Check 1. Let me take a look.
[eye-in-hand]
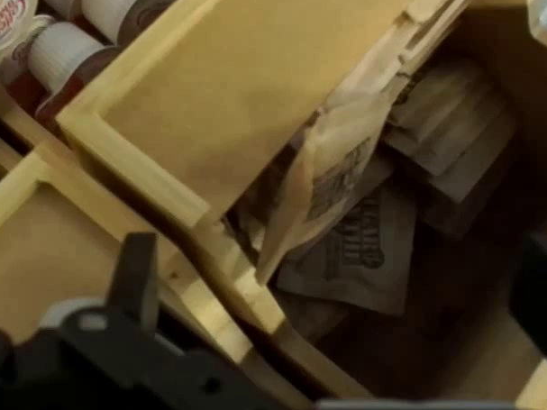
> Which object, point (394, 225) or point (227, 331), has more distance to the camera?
point (394, 225)
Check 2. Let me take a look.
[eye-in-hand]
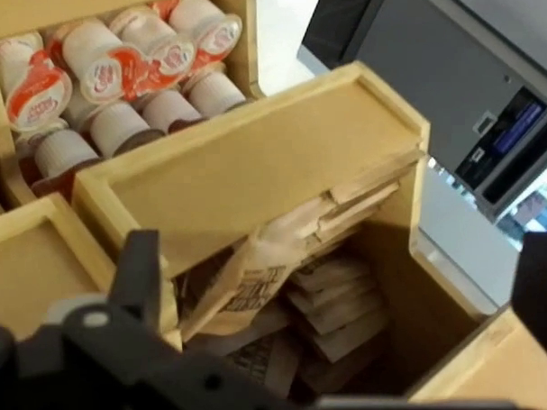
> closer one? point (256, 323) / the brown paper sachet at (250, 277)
the brown paper sachet at (250, 277)
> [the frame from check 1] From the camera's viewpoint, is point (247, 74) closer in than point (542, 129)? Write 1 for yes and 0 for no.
1
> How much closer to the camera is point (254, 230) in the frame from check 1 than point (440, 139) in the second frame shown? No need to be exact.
2.41 meters
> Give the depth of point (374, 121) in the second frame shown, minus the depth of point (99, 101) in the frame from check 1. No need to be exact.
0.13 meters
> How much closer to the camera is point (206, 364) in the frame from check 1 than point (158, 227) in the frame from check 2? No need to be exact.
0.14 meters
